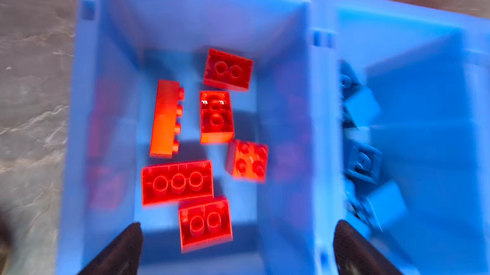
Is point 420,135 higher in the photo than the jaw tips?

Yes.

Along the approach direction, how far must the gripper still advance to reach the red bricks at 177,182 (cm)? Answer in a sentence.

Moving straight along its axis, the tool tip reaches the level of the red bricks at 177,182 after 9.2 centimeters.

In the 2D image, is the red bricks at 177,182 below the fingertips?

No.

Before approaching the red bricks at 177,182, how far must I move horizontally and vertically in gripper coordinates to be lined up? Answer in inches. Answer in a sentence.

The sideways and vertical offset from the gripper's axis to the red bricks at 177,182 is 2.3 inches to the left and 2.5 inches down.

